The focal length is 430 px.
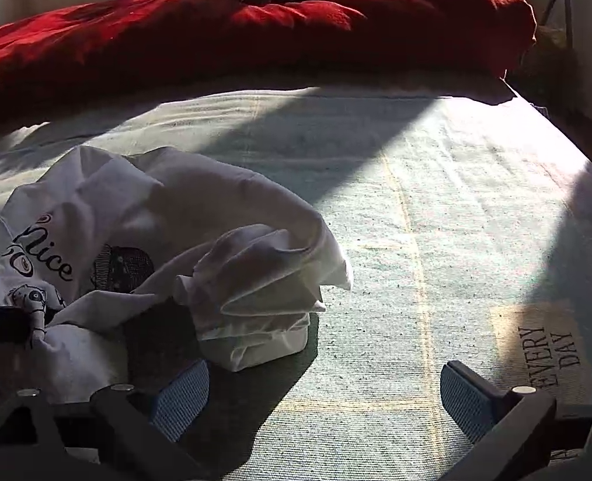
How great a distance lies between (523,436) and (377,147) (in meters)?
0.461

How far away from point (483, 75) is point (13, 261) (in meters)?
0.816

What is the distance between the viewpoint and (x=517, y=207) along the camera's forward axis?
0.405 metres

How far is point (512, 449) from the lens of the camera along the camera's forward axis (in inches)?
2.49

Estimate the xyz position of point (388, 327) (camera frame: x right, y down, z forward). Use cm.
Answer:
(6.4, 6.1, 29.6)

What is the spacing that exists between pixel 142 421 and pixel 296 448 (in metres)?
0.178

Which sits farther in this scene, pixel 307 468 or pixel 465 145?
pixel 465 145

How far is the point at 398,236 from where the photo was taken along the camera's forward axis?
1.219ft

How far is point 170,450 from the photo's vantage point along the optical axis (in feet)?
0.221

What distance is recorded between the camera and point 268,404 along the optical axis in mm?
253

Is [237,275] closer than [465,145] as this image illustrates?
Yes

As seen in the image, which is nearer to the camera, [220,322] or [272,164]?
[220,322]

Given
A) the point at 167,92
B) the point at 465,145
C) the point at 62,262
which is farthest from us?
the point at 167,92

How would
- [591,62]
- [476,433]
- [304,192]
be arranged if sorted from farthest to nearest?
1. [591,62]
2. [304,192]
3. [476,433]

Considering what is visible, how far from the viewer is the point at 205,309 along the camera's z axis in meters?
0.206

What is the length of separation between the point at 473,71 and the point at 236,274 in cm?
75.0

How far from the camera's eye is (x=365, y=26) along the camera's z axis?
69.0 centimetres

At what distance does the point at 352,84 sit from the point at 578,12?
6.123ft

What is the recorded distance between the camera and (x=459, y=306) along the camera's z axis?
1.006 feet

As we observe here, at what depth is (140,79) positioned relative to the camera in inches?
27.73

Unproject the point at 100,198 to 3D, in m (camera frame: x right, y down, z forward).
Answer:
(-0.142, -0.032, 0.293)

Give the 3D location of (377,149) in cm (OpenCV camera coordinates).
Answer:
(9.4, -10.8, 49.6)

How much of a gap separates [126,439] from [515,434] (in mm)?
72
